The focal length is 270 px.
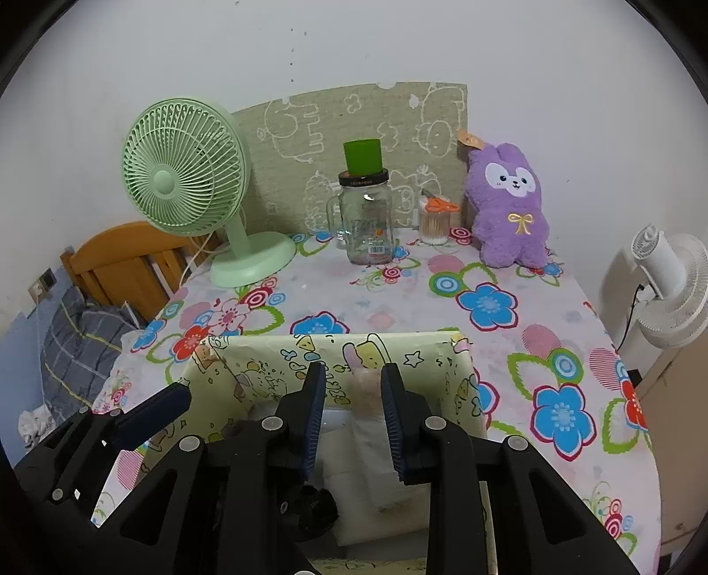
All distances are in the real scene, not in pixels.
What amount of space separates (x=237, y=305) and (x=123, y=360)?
0.744ft

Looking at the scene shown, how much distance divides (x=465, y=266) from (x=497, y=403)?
0.231m

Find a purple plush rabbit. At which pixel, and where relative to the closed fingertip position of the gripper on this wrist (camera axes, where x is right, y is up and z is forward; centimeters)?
[509,208], offset (23.4, 17.8, 21.1)

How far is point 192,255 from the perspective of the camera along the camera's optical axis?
2.061 feet

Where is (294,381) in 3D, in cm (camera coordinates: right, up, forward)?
(-4.5, -6.0, 20.0)

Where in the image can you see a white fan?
(668, 292)

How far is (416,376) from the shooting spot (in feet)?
0.612

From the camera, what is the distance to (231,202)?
333 mm

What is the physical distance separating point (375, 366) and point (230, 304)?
0.295 meters

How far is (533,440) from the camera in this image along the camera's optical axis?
0.585 feet

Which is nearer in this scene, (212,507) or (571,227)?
(212,507)

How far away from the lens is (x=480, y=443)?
2.81 inches

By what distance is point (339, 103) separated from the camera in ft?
1.255

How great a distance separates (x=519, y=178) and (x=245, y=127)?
49.9 cm

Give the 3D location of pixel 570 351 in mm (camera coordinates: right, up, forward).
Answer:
(253, -57, 238)

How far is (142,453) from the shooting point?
20.2 cm

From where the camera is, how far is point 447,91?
0.339 metres

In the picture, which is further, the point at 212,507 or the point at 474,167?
the point at 474,167

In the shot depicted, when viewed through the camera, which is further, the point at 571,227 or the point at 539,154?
the point at 571,227
